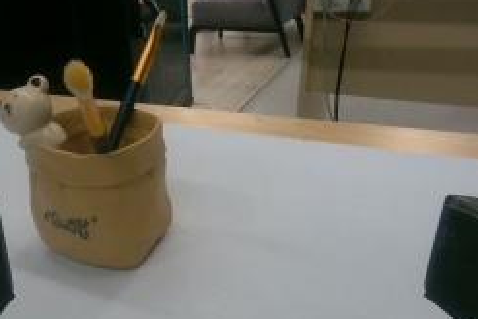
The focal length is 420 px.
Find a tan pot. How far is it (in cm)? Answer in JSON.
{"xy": [102, 203], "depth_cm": 22.3}
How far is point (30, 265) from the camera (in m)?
0.26
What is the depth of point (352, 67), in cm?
138.9
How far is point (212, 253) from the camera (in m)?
0.26
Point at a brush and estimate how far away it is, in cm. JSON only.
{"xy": [121, 121], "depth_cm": 22.7}
